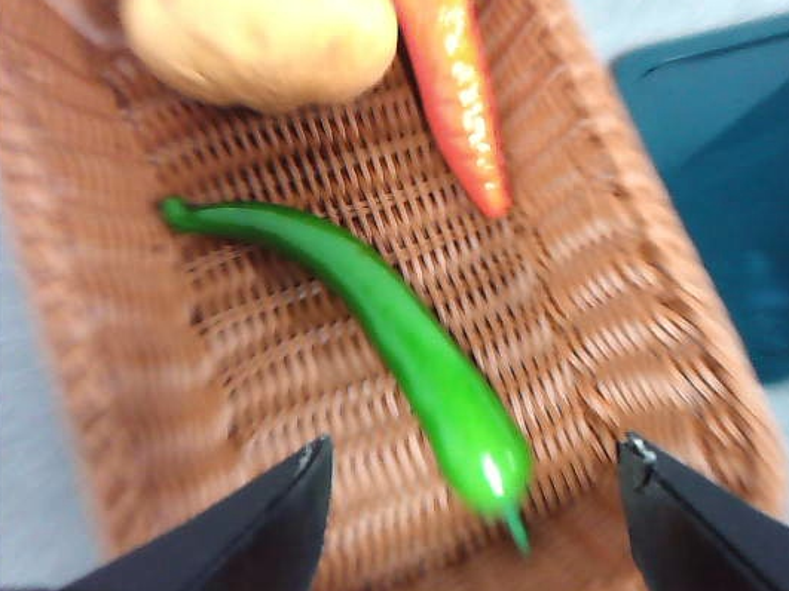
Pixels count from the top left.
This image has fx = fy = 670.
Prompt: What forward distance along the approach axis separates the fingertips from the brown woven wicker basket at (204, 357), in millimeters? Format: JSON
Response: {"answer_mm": 105}

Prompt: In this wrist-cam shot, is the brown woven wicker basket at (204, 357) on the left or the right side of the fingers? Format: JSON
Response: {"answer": "left"}

